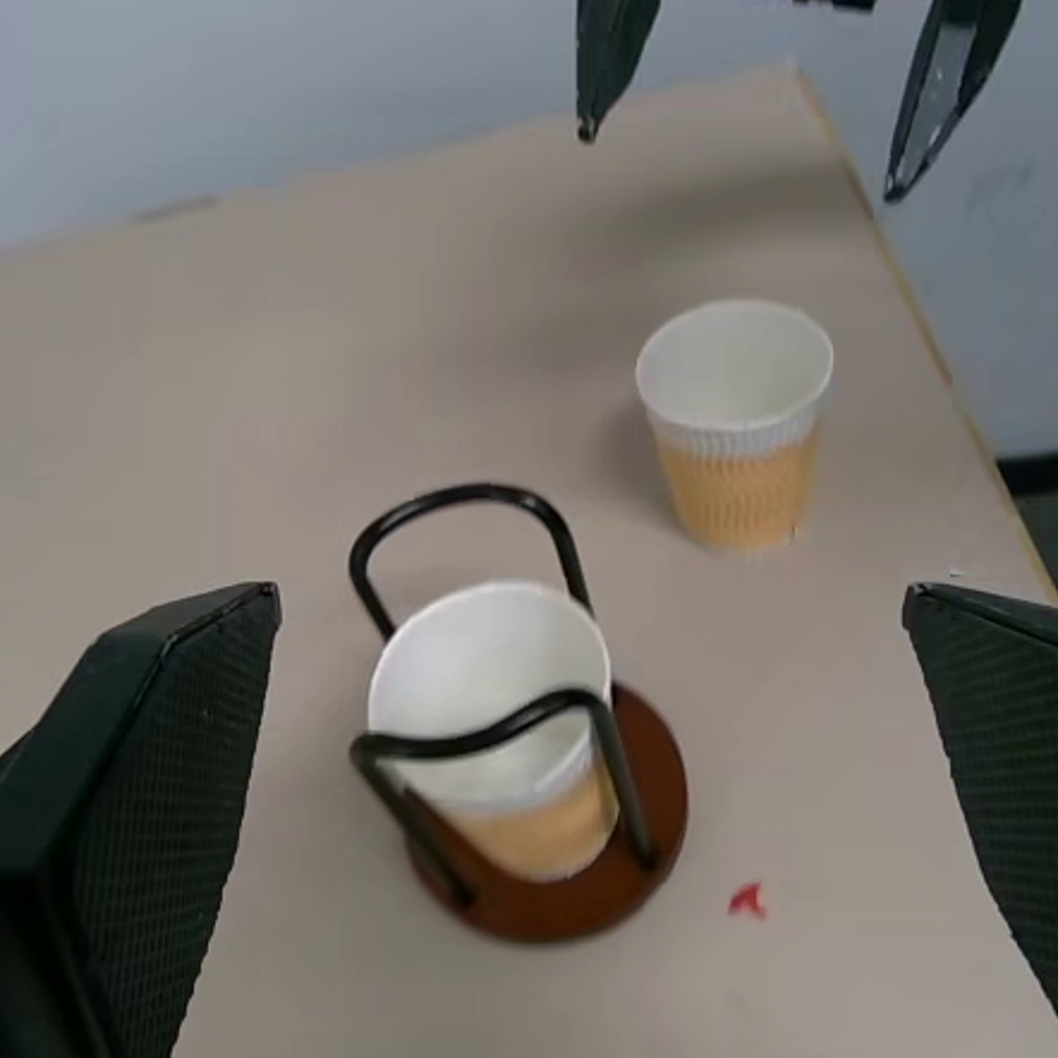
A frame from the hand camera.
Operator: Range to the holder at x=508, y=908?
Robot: 31.6 cm
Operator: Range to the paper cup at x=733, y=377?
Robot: 37.7 cm
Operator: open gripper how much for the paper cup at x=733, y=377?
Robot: 5.7 cm
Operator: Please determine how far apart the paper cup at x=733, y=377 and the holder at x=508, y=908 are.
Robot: 21.8 cm
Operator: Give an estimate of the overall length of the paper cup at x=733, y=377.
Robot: 9.7 cm
